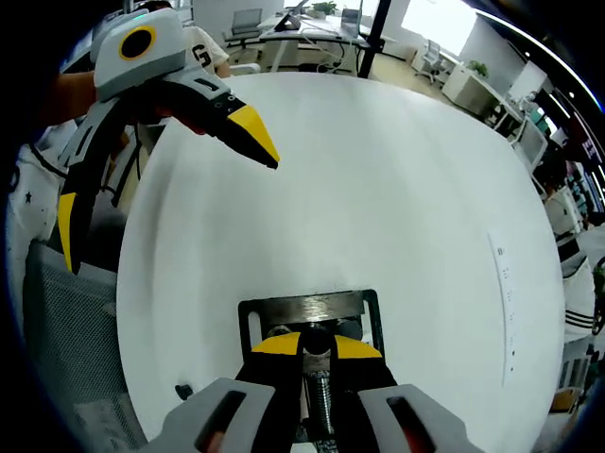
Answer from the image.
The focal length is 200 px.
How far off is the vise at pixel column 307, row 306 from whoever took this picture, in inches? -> 5.9 in.
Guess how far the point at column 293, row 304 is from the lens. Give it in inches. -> 5.8 in.
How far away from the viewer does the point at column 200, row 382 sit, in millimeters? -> 147 mm.
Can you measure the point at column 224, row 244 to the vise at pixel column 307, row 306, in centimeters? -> 11.6 cm.
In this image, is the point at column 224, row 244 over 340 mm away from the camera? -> Nope.
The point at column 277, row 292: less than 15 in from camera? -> Yep.
